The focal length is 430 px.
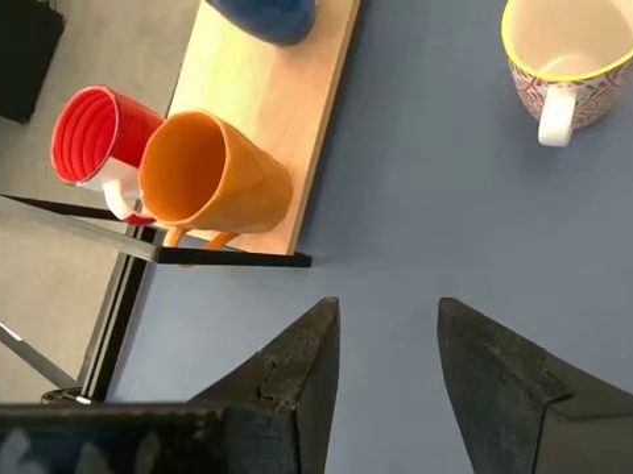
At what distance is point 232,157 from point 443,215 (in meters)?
0.175

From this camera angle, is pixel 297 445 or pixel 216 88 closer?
pixel 297 445

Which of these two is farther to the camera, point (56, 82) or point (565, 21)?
point (56, 82)

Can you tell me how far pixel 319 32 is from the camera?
40.0 cm

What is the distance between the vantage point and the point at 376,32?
0.408 metres

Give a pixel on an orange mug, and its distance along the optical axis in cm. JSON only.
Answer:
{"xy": [209, 178], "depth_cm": 36.9}

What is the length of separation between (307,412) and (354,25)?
0.428 metres

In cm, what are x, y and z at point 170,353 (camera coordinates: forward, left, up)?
(47.8, 15.8, -12.8)

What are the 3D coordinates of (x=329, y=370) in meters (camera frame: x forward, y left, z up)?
(0.084, -0.003, -0.026)

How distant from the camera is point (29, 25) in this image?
2.345 m

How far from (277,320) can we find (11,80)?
2.604 m

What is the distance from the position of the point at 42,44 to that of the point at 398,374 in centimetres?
280.6

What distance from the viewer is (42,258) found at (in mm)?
2202

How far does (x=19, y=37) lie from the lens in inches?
91.24

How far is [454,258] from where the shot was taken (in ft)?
1.120

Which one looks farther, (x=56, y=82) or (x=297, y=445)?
(x=56, y=82)

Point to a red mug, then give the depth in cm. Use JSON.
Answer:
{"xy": [94, 132], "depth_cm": 39.3}

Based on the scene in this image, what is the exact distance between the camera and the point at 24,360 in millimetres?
2152

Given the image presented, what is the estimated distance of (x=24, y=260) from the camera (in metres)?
2.283
